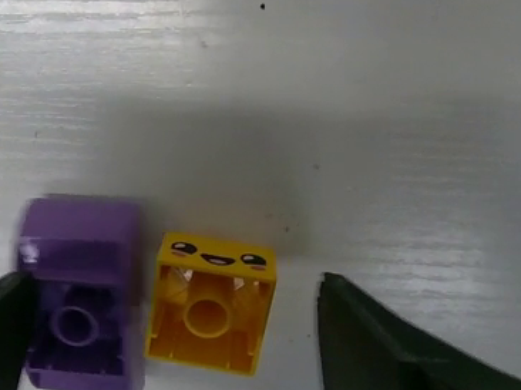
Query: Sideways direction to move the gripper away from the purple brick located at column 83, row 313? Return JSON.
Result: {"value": "right"}
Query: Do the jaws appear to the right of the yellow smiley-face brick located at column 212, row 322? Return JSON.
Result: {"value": false}
